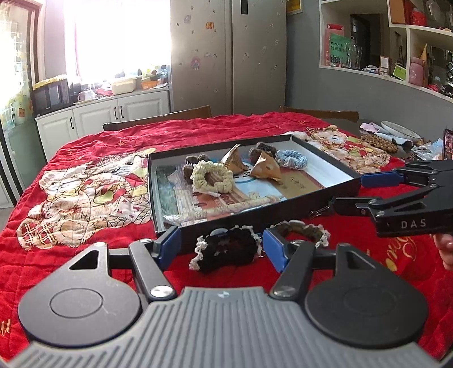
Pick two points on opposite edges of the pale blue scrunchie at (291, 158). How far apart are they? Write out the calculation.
True size: about 6.4 cm
Edge pixels: (275, 155), (307, 162)
Apparent size = sqrt((307 - 275)^2 + (162 - 155)^2) = 33 px
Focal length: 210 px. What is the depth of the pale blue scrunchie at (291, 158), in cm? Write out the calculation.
Depth = focal length * true size / apparent size = 210 * 6.4 / 33 = 40.7 cm
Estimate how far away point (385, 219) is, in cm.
12.6
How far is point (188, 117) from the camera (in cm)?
85.9
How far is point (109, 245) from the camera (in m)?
0.23
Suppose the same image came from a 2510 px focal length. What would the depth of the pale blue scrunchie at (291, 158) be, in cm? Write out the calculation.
Depth = focal length * true size / apparent size = 2510 * 6.4 / 33 = 486.8 cm
